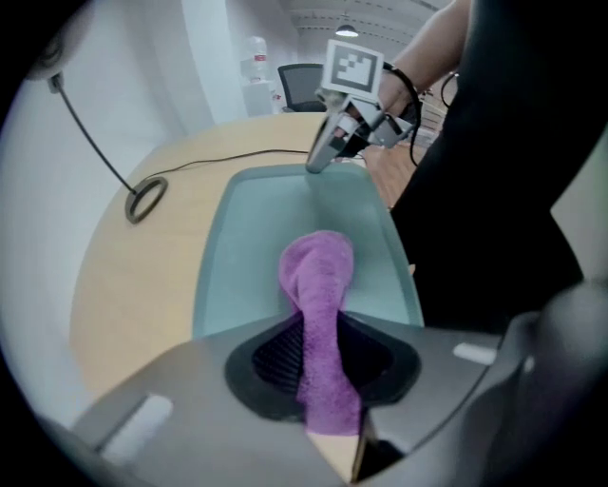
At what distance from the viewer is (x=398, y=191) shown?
1.28 m

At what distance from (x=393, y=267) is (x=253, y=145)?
37.1cm

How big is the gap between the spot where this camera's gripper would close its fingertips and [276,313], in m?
0.05

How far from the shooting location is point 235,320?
0.13 meters

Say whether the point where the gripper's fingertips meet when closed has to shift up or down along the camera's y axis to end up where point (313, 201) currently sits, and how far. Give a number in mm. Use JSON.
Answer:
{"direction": "up", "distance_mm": 111}

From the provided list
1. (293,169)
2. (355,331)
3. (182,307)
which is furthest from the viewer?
(293,169)

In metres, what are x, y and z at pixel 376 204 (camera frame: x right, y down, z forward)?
(0.099, -0.054, 0.189)

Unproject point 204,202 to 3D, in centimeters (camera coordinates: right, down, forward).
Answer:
(-17.6, -6.7, 20.7)

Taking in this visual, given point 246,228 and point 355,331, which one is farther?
point 246,228

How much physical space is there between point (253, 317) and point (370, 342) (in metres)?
0.12

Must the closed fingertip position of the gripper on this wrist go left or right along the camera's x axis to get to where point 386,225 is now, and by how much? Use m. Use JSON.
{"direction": "right", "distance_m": 0.094}

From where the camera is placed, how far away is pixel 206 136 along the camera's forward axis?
35.0 centimetres

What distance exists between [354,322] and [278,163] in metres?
0.27

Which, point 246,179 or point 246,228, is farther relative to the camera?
point 246,179

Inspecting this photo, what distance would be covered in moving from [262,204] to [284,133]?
0.25 m

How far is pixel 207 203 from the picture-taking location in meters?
0.20

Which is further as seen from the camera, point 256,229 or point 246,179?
point 246,179

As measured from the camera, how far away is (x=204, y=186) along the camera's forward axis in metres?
0.23

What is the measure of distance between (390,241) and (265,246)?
0.15m

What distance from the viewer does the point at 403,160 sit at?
1553 millimetres

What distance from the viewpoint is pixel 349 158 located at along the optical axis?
0.806ft

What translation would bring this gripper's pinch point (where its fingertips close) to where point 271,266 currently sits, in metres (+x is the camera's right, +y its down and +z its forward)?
(-0.049, -0.025, 0.046)

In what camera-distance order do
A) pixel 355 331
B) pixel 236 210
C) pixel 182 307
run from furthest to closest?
pixel 236 210, pixel 182 307, pixel 355 331

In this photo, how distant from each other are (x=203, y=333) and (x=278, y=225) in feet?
0.51

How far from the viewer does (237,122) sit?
38.5 centimetres

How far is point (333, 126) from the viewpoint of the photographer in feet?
0.51

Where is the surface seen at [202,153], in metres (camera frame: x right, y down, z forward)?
(-0.279, -0.234, 0.292)
